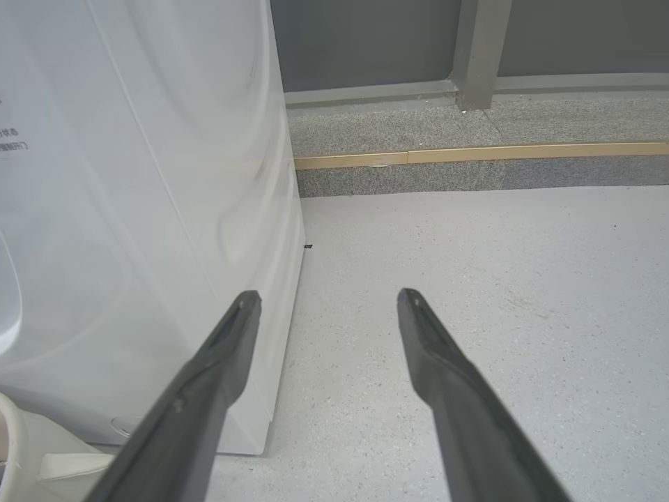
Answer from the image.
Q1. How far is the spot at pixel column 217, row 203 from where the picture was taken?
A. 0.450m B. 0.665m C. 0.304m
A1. C

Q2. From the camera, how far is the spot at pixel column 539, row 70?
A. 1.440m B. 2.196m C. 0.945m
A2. C

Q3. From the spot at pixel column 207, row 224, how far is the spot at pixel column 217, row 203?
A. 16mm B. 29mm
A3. B

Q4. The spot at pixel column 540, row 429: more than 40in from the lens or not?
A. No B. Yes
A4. A

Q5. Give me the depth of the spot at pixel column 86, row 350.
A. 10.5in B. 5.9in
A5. A

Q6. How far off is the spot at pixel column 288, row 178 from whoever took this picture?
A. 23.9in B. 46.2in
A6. A

